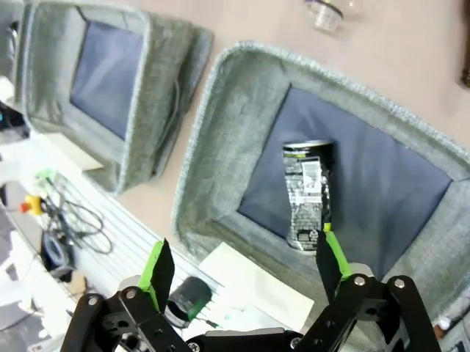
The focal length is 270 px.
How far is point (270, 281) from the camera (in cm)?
28.0
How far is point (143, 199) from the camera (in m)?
0.398
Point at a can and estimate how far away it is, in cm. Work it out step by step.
Pixel: (309, 159)
Edge pixels: (288, 197), (329, 197)
Size in pixels = 329 - 288 = 41 px
True size ≈ 4.0 cm
Distance = focal length × true size / size in pixels = 270 × 4.0 / 41 = 26.3 cm
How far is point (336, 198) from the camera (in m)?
0.284
